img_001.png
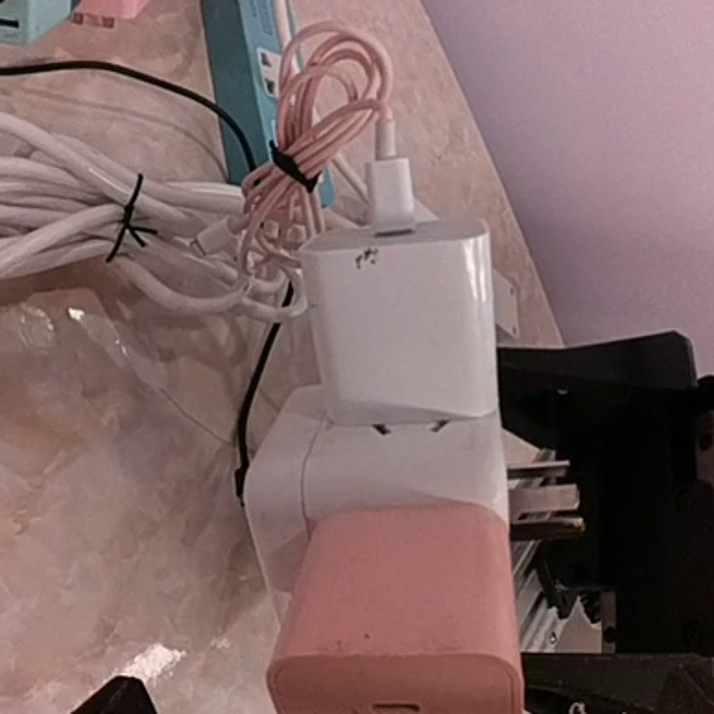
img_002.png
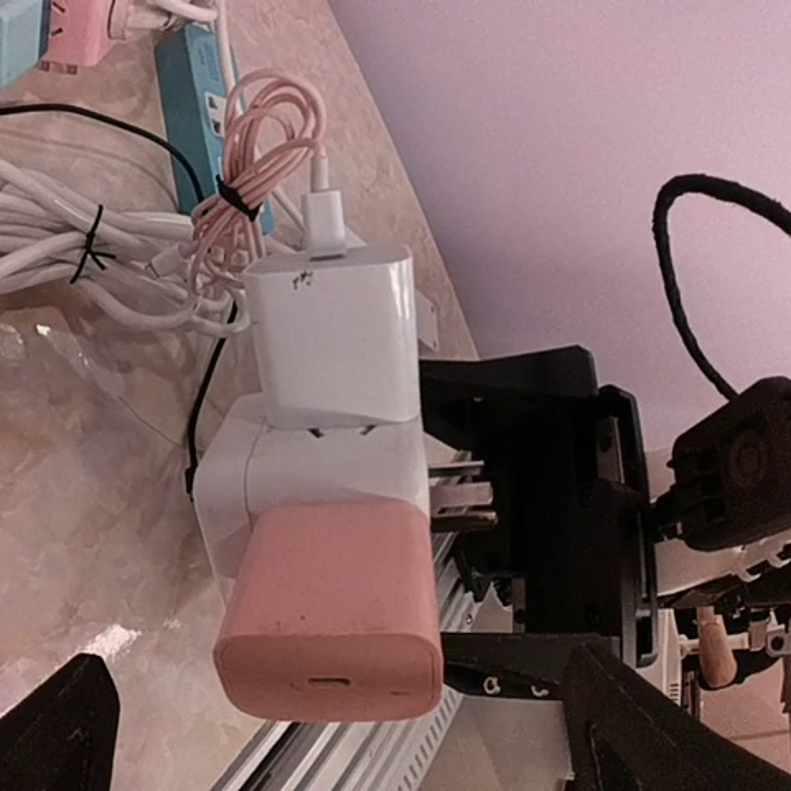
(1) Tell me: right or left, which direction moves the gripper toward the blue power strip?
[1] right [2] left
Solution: 2
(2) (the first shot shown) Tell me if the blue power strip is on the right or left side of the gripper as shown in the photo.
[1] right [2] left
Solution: 2
